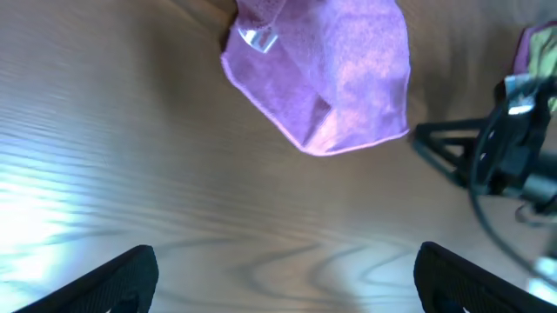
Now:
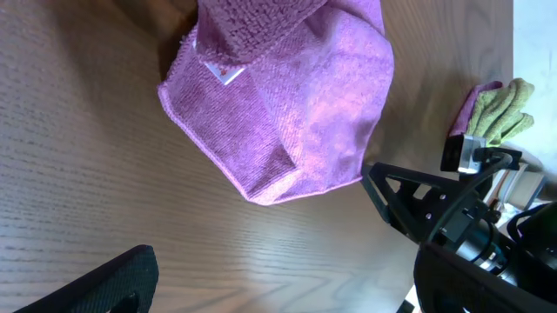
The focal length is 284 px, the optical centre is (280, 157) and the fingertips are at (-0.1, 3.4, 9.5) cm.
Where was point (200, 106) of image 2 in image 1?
[252, 75]
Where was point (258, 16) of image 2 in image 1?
out of view
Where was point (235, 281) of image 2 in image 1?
[309, 234]
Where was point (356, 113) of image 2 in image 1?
[384, 70]
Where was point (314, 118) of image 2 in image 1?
[345, 77]
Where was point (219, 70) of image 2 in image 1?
[259, 45]
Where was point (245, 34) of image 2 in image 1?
[265, 2]
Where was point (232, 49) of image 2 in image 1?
[260, 15]
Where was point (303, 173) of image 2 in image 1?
[348, 128]
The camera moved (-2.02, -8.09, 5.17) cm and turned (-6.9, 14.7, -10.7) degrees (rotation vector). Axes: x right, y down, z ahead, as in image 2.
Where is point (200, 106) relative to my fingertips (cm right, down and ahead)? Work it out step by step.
Same point in image 1: (252, 75)
Lens distortion: small
With the camera's turn undone = (252, 75) rotated by (6.9, -14.7, 10.7) degrees = (193, 19)
Shift in y = 19 - 106 = -87 px
Pixels from centre = 19 - 157 = -138 px
Depth = (focal length * move down - pixels from centre * move ahead) / shift = (284 * (-8.09) - (-138) * 5.17) / (-87) = (-2297.56 - (-713.46)) / (-87) = -1584.1 / (-87) = 18.2 cm
Right of the camera = (x - centre x) * depth / focal length = (200 - 280) * 18.2 / 284 = -5.1 cm
Down from the camera = (y - centre y) * depth / focal length = (106 - 157) * 18.2 / 284 = -3.3 cm
Offset = (right, down, depth) - fingertips = (-5.1, -3.3, 18.2) - (-0.1, 3.4, 9.5) = (-5.0, -6.7, 8.7) cm
Between the fingers? no
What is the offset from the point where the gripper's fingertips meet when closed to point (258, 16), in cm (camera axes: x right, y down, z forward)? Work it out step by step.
Same point in image 1: out of view, so can't triangulate
Depth by eye ≈ 12.4 cm
Right of the camera = (x - centre x) * depth / focal length = (258 - 280) * 12.4 / 284 = -1.0 cm
Down from the camera = (y - centre y) * depth / focal length = (16 - 157) * 12.4 / 284 = -6.2 cm
Offset = (right, down, depth) - fingertips = (-1.0, -6.2, 12.4) - (-0.1, 3.4, 9.5) = (-0.9, -9.6, 2.9) cm
Between the fingers? no
